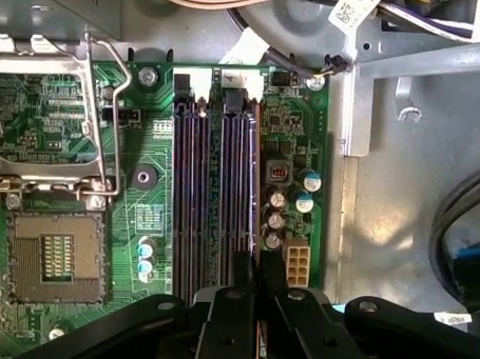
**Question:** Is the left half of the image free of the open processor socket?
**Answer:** no

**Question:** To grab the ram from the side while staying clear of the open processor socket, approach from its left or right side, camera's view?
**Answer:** right

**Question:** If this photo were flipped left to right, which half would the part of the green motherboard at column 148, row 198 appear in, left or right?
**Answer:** right

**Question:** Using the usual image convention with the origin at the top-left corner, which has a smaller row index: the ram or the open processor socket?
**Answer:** the ram

